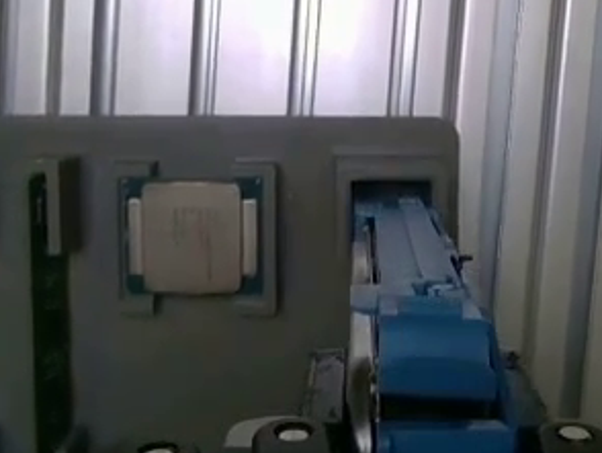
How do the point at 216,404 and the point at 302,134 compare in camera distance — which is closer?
the point at 302,134

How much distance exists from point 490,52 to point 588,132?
0.051 meters

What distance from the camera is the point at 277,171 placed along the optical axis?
313 millimetres

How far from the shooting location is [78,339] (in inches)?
12.99

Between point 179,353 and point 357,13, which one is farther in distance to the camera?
point 179,353

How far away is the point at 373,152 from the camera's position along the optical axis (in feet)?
1.006

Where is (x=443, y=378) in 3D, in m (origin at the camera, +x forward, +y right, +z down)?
(0.135, 0.023, 0.025)

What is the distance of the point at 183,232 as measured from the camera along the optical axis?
1.007 ft

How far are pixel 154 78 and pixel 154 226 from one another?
0.191 ft

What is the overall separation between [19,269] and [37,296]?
0.022 meters

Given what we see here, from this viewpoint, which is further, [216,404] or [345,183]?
[216,404]

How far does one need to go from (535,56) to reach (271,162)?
0.112 m

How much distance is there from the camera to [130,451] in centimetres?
11.2

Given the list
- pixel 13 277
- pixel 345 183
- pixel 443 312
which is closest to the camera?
pixel 443 312

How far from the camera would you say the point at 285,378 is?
329 millimetres

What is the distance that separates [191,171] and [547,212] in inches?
5.56

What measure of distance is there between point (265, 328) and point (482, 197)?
0.328 feet

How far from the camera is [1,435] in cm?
34.1

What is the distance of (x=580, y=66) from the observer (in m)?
0.309

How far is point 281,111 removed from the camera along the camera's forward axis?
316 mm

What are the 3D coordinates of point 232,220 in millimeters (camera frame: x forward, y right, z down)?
(305, -25, -3)

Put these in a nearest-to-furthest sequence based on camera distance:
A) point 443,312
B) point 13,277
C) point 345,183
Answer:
point 443,312
point 345,183
point 13,277

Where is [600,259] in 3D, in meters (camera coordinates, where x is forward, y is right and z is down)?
(0.322, 0.121, 0.013)
